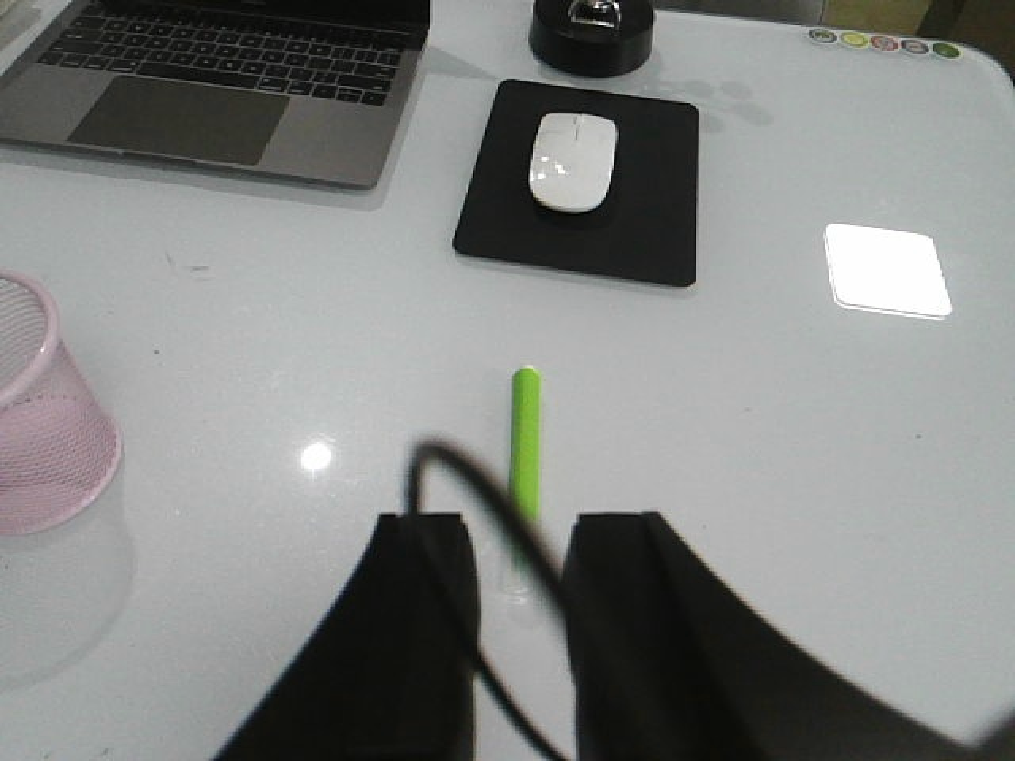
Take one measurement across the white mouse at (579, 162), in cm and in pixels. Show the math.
Actual size ≈ 5.7 cm
Endpoints: (532, 157), (612, 167)
Apparent size = √((612 − 532)² + (167 − 157)²) = 81 px
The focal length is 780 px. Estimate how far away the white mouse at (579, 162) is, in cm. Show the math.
Distance from the camera = focal length × actual size ÷ apparent size = 780 × 5.7 ÷ 81 = 54.9 cm
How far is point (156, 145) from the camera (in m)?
0.558
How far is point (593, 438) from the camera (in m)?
0.439
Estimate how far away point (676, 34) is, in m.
0.711
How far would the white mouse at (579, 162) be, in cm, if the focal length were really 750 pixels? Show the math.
Distance from the camera = focal length × actual size ÷ apparent size = 750 × 5.7 ÷ 81 = 52.8 cm
